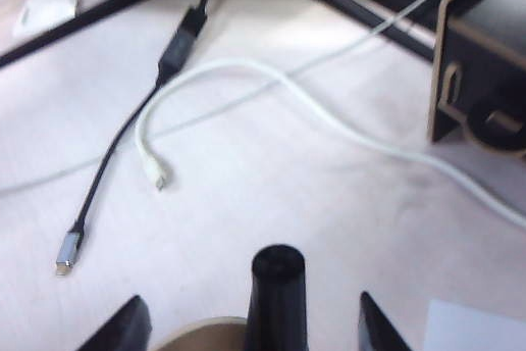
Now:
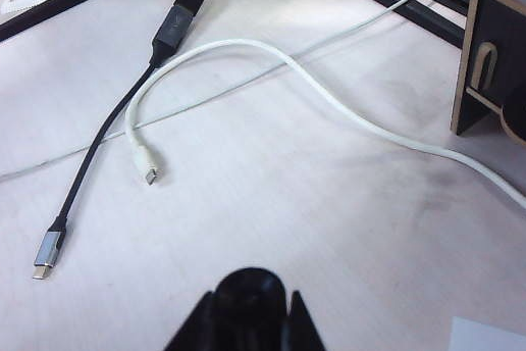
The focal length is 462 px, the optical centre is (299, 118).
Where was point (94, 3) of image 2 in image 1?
[101, 27]
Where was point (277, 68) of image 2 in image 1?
[273, 86]
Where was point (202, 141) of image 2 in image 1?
[206, 151]
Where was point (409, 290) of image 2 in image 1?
[391, 277]
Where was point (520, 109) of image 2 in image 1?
[481, 119]
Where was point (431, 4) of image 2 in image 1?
[408, 30]
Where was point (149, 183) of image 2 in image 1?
[158, 189]
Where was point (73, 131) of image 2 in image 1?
[87, 144]
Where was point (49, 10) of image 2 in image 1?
[58, 34]
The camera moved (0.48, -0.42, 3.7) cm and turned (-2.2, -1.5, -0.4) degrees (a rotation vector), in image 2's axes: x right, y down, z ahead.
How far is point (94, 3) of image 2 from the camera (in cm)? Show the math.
Same point in image 1: (101, 27)
Lens distortion: small
Corrected for the turn = (101, 27) rotated by (2.2, 1.5, 0.4) degrees = (114, 8)
Shift in x = 114 − 94 = 20 px
Pixels from centre = 114 − 299 = -185 px
Depth = (focal length × move right − pixels from centre × move ahead) / shift = (462 × 0.48 − (-185) × 3.7) / 20 = (221.76 − (-684.5)) / 20 = 906.26 / 20 = 45.3 cm
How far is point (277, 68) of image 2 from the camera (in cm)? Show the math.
Same point in image 1: (273, 86)
Lens distortion: small
Corrected for the turn = (273, 86) rotated by (2.2, 1.5, 0.4) degrees = (285, 68)
Shift in x = 285 − 277 = 8 px, too small to triangulate
Depth ≈ 35.4 cm
